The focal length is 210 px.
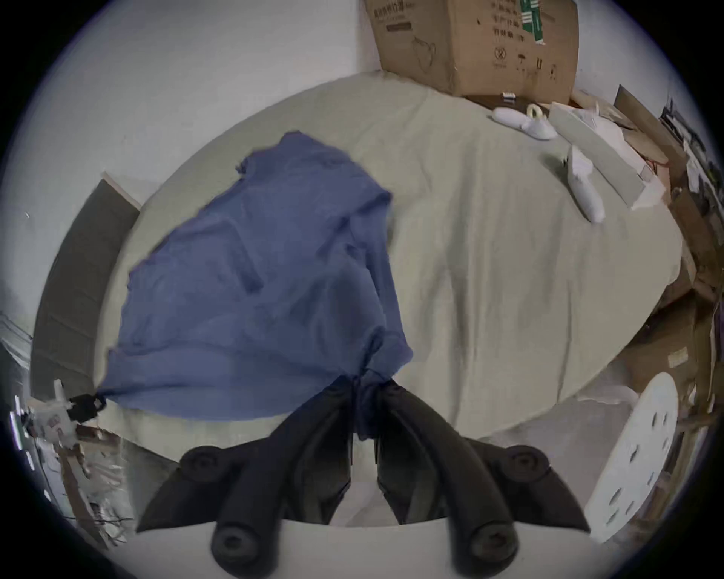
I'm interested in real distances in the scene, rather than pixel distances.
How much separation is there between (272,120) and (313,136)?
338 millimetres

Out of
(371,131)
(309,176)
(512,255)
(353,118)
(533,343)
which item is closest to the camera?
(533,343)

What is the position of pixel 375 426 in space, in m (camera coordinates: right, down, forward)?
(0.006, 0.061, 0.083)

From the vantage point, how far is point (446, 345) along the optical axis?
0.162m

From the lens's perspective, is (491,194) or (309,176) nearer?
(491,194)

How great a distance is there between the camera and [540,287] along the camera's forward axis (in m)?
0.158

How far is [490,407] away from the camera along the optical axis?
13.4 centimetres

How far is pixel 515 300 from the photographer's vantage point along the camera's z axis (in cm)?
16.0

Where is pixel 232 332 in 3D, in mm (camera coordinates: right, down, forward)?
(-137, 45, 198)

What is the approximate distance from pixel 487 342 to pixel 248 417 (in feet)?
0.738

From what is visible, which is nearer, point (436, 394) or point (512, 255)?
point (436, 394)

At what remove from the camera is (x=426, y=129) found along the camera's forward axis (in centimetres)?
29.0

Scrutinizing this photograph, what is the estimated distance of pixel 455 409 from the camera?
14.1 cm

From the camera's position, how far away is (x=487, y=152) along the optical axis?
0.796ft

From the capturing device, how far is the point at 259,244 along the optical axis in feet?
0.762

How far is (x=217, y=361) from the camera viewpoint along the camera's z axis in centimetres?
18.8

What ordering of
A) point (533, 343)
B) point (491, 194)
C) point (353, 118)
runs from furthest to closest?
point (353, 118) → point (491, 194) → point (533, 343)

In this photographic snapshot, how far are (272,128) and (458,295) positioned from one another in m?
0.640

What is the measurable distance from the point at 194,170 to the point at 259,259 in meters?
0.700

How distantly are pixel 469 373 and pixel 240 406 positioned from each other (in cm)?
20.8

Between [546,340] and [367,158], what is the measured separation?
318mm

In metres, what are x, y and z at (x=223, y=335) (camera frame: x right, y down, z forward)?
(-0.151, 0.049, 0.199)

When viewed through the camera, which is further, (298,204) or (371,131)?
(371,131)
